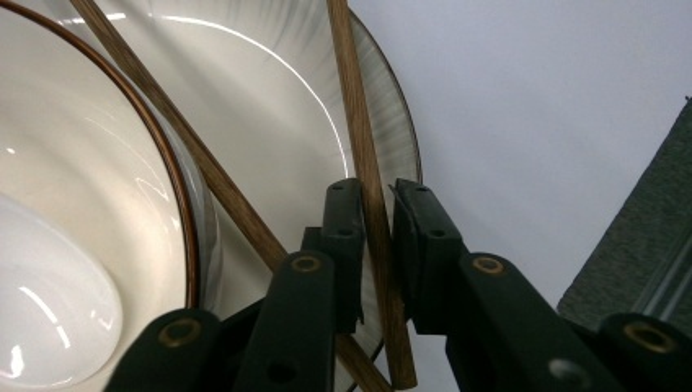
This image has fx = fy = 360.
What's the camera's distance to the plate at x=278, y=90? About 5.1 inches from the camera.
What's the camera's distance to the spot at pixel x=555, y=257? About 5.7 inches from the camera.
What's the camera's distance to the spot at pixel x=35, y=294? About 4.0 inches from the camera.
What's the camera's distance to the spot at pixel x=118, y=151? About 4.2 inches from the camera.
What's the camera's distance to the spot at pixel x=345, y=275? About 3.0 inches from the camera.
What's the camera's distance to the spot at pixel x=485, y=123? About 5.8 inches from the camera.
